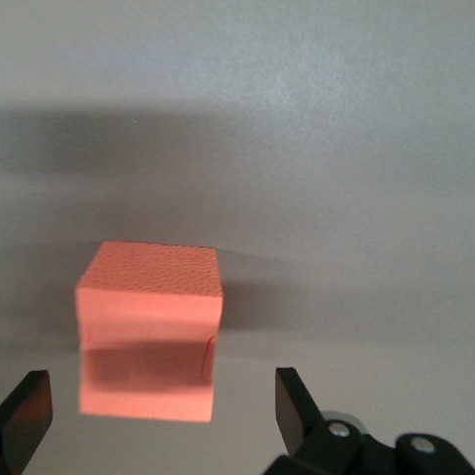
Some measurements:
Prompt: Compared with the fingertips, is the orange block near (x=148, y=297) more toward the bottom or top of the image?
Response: Top.

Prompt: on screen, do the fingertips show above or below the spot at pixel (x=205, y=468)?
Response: Above.

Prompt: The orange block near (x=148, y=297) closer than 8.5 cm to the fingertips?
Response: Yes.

